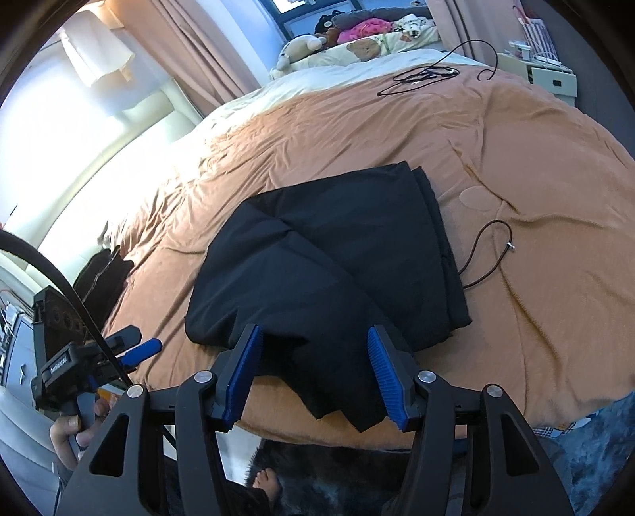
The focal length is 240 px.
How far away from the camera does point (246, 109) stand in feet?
3.439

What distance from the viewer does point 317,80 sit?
0.918 m

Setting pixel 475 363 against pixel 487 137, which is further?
pixel 487 137

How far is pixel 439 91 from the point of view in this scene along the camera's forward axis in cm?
46.2

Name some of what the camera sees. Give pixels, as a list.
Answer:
- brown bedspread (536, 159)

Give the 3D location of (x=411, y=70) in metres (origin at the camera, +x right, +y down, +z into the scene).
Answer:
(0.345, -0.719, 0.652)

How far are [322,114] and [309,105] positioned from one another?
0.200m

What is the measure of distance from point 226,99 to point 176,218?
121.7 centimetres

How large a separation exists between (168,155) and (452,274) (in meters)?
1.413

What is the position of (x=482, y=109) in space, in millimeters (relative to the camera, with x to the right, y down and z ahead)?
(342, -327, 353)

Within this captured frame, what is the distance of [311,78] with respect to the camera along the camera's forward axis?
952 millimetres

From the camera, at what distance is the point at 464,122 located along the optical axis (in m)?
0.358

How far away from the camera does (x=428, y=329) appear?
0.547 ft

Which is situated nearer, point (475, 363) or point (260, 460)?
point (475, 363)

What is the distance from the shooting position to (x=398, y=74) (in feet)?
2.213

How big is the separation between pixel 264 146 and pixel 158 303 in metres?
0.534

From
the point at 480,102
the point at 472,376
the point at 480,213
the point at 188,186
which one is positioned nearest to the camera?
the point at 472,376

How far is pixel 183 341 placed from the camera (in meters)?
0.324
